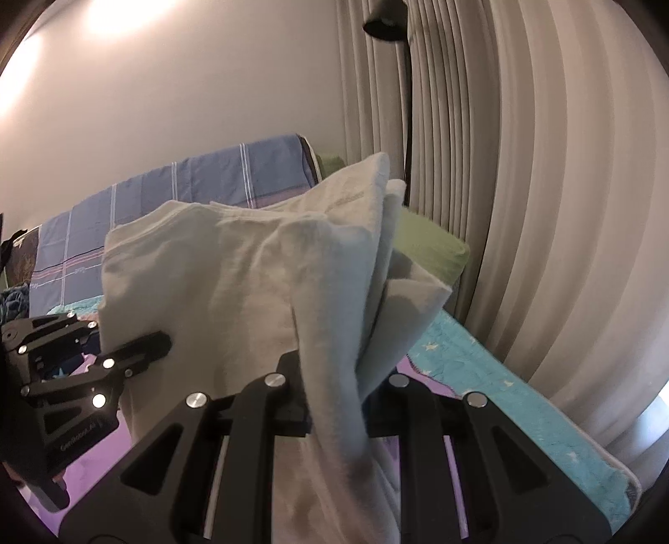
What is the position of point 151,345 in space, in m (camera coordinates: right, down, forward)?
(-0.119, 0.051, 0.131)

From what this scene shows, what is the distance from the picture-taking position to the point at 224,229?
162 mm

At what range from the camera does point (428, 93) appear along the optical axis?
633 mm

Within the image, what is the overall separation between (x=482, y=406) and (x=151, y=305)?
0.185 meters

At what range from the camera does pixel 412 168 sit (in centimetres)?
85.7

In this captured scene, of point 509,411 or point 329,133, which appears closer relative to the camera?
point 509,411

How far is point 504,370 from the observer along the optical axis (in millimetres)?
367

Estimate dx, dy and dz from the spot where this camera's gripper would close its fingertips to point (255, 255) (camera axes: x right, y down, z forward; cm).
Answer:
(-5.1, -4.3, 2.9)

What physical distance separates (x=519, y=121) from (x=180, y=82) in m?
1.362

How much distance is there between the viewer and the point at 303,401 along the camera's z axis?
0.233 ft

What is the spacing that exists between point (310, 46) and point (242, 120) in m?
0.554

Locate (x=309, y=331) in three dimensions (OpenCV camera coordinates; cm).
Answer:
(-0.7, 1.8, 6.8)

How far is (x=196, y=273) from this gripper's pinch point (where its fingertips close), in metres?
0.102

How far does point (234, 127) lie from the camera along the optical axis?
3.374 ft

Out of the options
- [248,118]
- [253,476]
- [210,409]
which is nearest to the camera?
[253,476]

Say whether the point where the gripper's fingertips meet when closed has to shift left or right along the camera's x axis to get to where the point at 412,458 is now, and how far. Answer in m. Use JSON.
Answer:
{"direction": "right", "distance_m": 0.018}

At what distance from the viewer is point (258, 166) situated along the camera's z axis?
0.964 metres

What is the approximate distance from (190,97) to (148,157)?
349 mm

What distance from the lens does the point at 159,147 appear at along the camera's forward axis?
35.84 inches

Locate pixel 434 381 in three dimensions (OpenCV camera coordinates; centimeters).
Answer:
(16.1, 18.6, 36.6)

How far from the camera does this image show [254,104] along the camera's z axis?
1.022 metres

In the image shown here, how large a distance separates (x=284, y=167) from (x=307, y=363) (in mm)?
1032

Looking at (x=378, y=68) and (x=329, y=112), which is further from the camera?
(x=329, y=112)

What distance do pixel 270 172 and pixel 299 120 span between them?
0.394 meters

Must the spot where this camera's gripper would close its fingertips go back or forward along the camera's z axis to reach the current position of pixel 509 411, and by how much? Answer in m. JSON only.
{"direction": "forward", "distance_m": 0.145}

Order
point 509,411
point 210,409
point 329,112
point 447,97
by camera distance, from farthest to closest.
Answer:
point 329,112 → point 447,97 → point 509,411 → point 210,409

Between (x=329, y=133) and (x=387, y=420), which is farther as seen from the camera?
(x=329, y=133)
